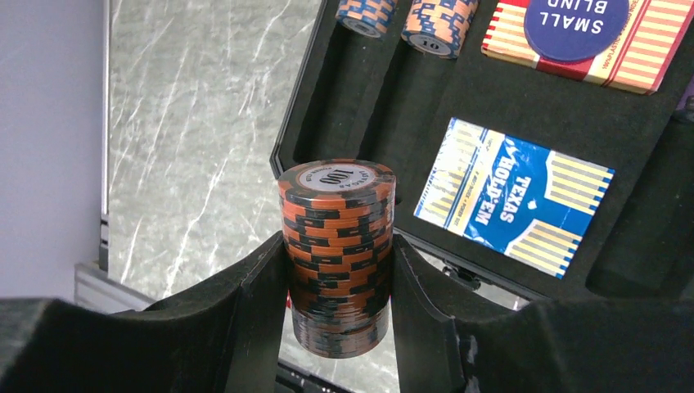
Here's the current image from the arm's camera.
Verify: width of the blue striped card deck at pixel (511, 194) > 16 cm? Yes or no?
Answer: No
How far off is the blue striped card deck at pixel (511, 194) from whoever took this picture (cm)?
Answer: Roughly 20.3 cm from the viewpoint.
